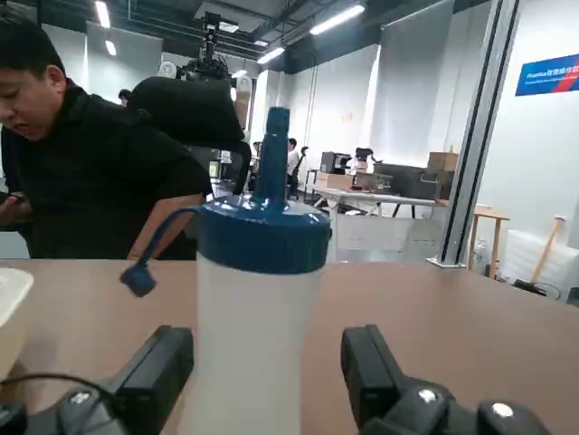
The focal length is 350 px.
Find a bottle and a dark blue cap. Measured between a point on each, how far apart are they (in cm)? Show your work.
Bottle: pixel (252, 353), depth ~ 13.0 cm
Dark blue cap: pixel (264, 231), depth ~ 12.0 cm
Difference in the image plane ~ 4.6 cm
Depth difference = 13.0 - 12.0 = 1.0 cm
Distance = sqrt(difference in the image plane**2 + depth difference**2) = sqrt(4.6**2 + 1.0**2) = 4.7 cm
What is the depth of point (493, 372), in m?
0.34
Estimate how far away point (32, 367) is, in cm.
26.0
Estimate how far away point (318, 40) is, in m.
6.23
